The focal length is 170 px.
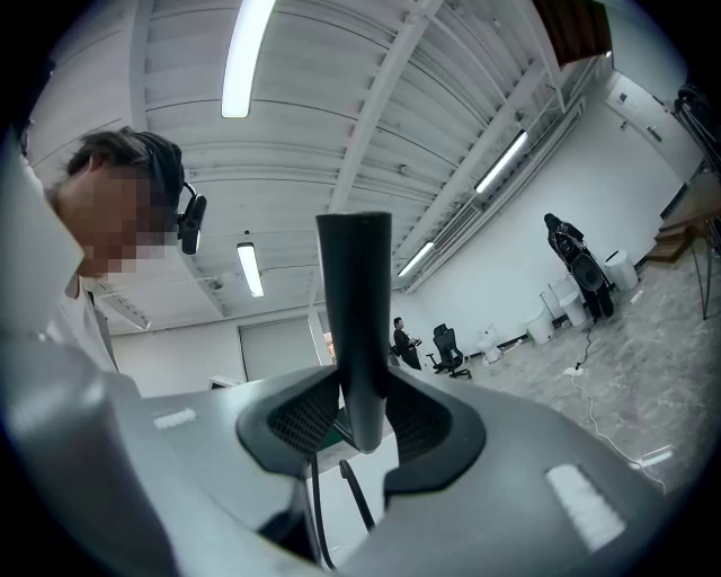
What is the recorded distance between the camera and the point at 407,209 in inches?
99.96

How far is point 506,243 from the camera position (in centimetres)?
278.2

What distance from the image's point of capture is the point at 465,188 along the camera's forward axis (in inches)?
98.70

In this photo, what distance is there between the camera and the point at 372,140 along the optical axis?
1.425m

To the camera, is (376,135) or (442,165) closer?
(376,135)

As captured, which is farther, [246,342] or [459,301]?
[459,301]

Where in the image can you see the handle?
(356, 327)

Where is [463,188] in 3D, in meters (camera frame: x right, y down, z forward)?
(1.713, -1.658, 2.492)

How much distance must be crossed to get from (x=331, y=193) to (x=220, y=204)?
1226 millimetres

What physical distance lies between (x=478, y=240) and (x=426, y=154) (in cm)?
241.1

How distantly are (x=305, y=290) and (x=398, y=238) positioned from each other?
7.150 ft

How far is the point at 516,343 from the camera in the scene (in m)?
2.699

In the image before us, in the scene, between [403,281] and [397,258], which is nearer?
[397,258]

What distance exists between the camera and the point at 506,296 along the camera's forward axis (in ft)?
9.529

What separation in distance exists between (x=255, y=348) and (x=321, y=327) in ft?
5.038

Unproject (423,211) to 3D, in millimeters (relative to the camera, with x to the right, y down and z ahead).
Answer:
(989, -1245, 2709)

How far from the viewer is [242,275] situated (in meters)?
2.034

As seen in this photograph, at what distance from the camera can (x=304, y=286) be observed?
335.7cm
